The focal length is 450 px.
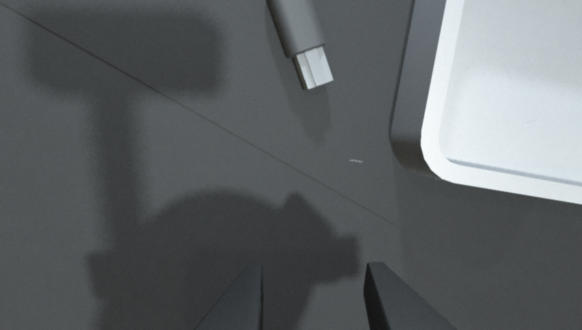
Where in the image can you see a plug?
(303, 40)

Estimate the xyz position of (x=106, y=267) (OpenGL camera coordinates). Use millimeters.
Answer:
(-78, -43, -188)

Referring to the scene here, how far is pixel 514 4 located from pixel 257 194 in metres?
0.147

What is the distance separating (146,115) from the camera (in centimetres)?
18.5

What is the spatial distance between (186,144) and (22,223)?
0.073 metres

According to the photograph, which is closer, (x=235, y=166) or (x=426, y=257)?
(x=235, y=166)

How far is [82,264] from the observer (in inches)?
7.33

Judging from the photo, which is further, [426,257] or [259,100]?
[426,257]

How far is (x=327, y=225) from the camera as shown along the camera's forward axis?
0.204 m

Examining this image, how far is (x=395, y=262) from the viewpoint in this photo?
0.211 m

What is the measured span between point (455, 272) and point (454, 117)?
7.5cm

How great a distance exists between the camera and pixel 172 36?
0.184m

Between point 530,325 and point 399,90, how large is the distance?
139 mm

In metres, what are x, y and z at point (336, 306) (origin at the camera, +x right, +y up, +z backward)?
(0.021, -0.066, -0.208)

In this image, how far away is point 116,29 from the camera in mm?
180

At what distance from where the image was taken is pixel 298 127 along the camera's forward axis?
0.197 metres

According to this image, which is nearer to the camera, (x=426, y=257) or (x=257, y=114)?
(x=257, y=114)

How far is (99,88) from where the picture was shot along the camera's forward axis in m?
0.181
